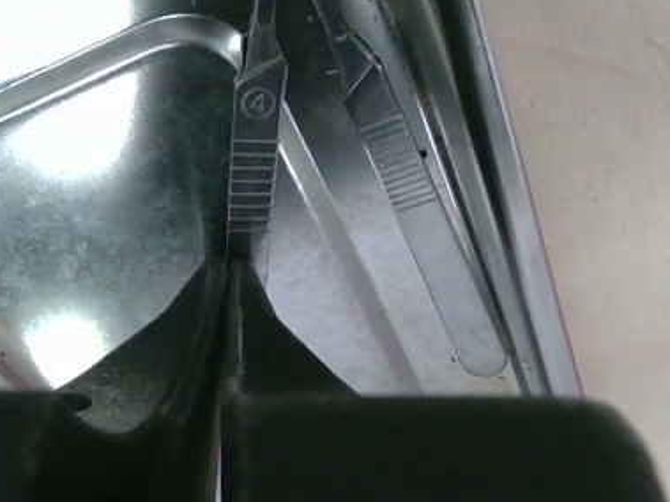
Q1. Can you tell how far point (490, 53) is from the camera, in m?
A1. 0.125 m

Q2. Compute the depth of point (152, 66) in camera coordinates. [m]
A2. 0.120 m

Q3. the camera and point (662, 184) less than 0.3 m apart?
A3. Yes

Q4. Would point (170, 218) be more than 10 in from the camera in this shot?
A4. No

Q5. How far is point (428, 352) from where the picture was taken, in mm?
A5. 178 mm

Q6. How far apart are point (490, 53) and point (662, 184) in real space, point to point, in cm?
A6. 5.2 cm

